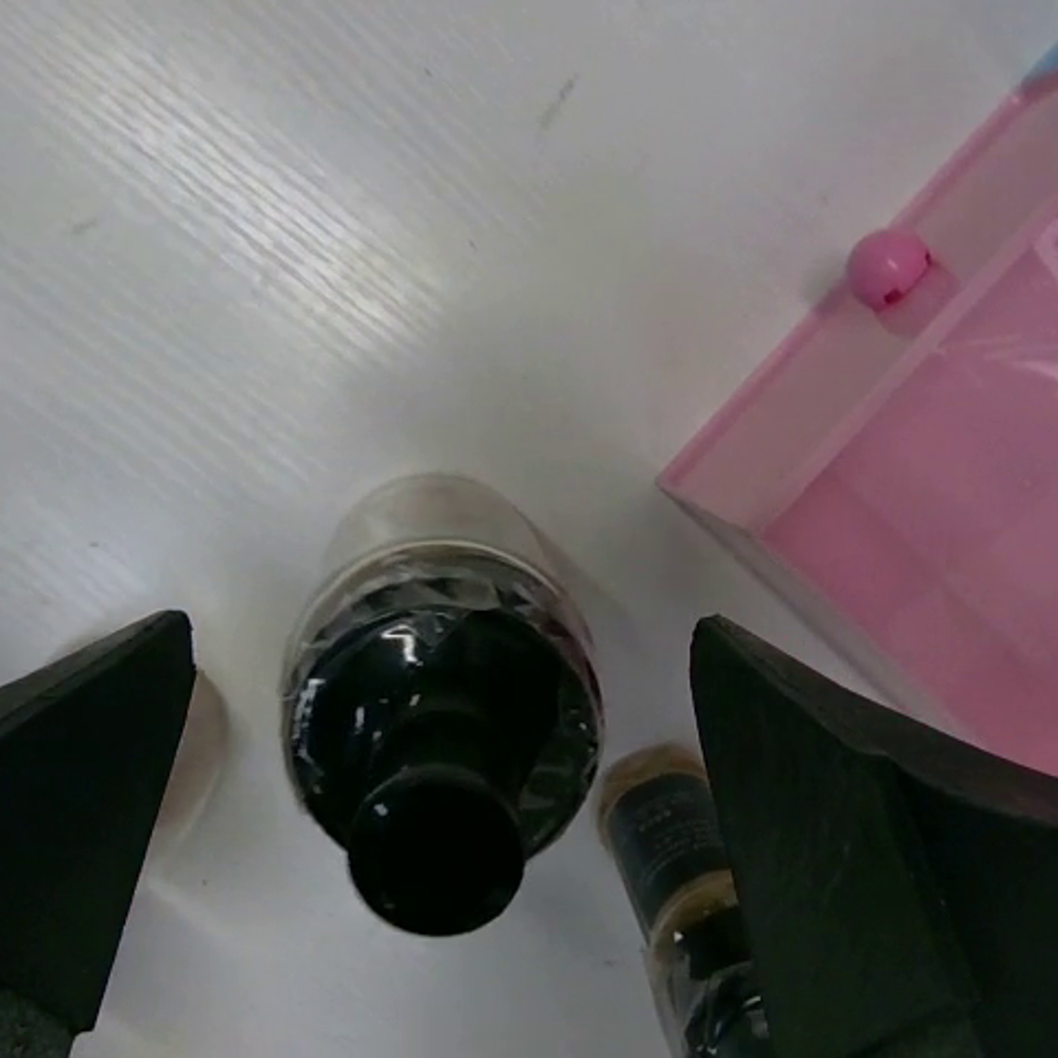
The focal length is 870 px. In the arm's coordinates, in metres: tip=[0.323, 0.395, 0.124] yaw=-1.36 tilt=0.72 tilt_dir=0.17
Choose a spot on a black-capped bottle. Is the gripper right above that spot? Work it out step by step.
Black-capped bottle: pixel (439, 695)
Where the gripper would land: (437, 633)
Gap right in the image: about 0.001 m
Gap up in the image: about -0.008 m
Image right, in the arm's axes = (cos(yaw), sin(yaw)) = (cos(-1.36), sin(-1.36)) = (0.209, -0.978)
Image up, in the arm's axes = (-sin(yaw), cos(yaw)) = (0.978, 0.209)
Move = gap right * image right + gap up * image up = 0.001 * (0.209, -0.978) + (-0.008) * (0.978, 0.209) = (-0.008, -0.003) m
Target = tip + move = (0.323, 0.395) + (-0.008, -0.003) = (0.315, 0.392) m
Distance to move = sqrt((-0.008)^2 + (-0.003)^2) = 0.009 m
Lined up (within 0.02 m)? 0.009 < 0.02, so yes
